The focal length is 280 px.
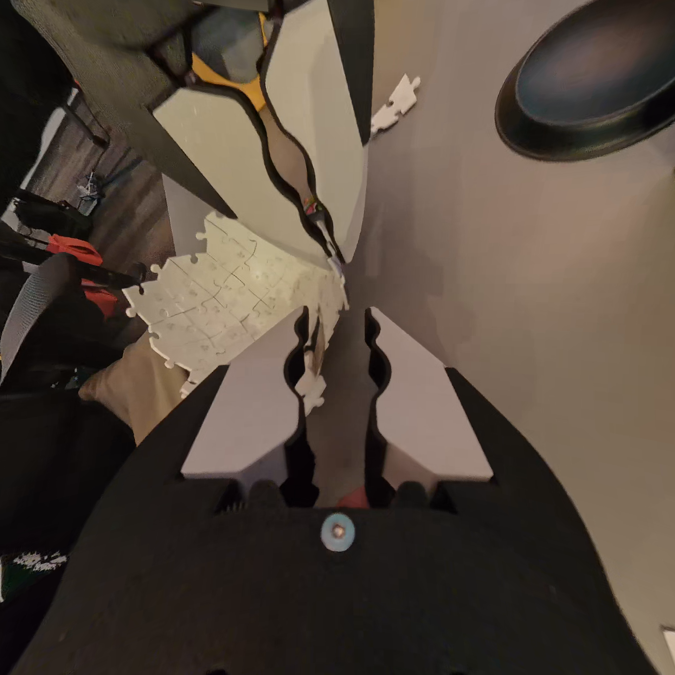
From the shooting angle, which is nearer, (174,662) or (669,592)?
(174,662)

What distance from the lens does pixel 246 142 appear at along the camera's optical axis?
10.2cm

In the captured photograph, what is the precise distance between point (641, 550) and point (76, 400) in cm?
44.9

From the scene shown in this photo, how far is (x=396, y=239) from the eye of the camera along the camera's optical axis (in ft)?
0.641

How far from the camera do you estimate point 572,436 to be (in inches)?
5.10

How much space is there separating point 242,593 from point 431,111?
10.42 inches

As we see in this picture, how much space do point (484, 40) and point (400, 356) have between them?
0.235 metres

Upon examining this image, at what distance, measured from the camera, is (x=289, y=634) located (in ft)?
0.128

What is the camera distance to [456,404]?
8.0 cm

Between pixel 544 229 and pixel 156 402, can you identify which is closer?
pixel 544 229

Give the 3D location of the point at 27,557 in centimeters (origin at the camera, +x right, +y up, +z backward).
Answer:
(-22.0, -15.6, -20.1)

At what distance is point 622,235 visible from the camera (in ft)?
0.438

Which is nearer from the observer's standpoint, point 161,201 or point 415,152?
point 415,152

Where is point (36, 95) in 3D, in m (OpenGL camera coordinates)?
(-0.171, 0.137, -0.161)

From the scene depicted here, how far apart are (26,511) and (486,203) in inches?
15.26

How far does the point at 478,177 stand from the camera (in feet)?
0.571

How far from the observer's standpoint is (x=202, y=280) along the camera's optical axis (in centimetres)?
20.5
